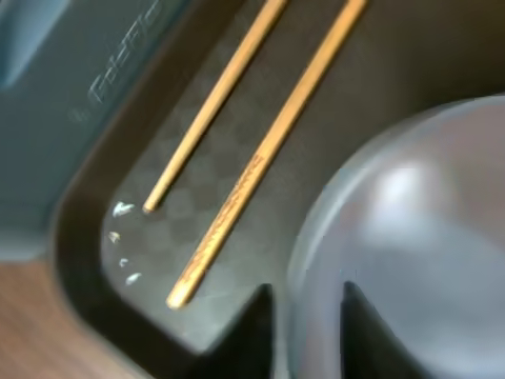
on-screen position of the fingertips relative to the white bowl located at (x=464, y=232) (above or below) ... below
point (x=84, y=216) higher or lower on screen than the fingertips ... higher
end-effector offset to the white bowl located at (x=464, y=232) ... right by 5.5 cm, up by 0.9 cm, forward by 2.8 cm
